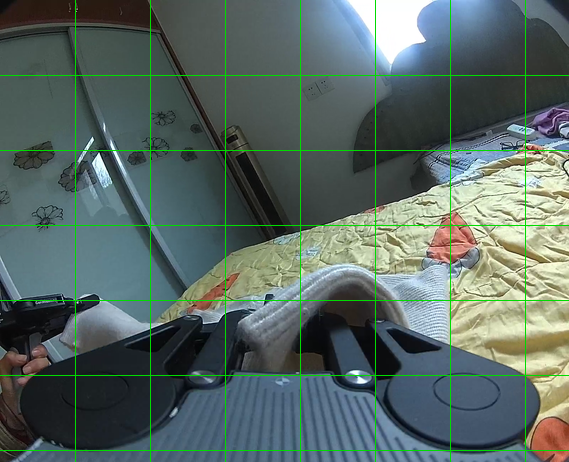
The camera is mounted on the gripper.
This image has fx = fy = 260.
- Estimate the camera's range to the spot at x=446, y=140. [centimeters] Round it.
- 113 centimeters
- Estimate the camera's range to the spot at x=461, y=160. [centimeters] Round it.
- 74 centimeters
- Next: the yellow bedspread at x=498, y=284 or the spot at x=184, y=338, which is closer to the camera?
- the spot at x=184, y=338
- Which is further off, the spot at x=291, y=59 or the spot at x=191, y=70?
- the spot at x=191, y=70
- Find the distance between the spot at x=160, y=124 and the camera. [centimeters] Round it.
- 129 centimeters
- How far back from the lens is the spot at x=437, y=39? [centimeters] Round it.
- 91 centimeters
